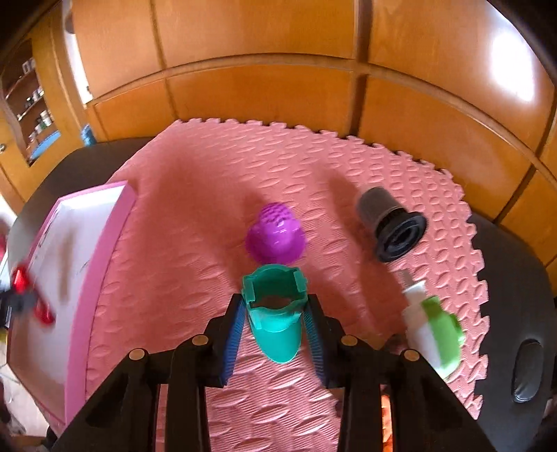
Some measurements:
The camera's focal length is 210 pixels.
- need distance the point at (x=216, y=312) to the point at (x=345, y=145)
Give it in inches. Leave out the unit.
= 11.8
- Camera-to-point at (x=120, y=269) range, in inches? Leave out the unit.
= 7.4
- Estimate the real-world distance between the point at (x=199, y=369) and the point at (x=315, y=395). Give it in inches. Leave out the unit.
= 4.3
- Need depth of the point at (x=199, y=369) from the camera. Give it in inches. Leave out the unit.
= 2.5
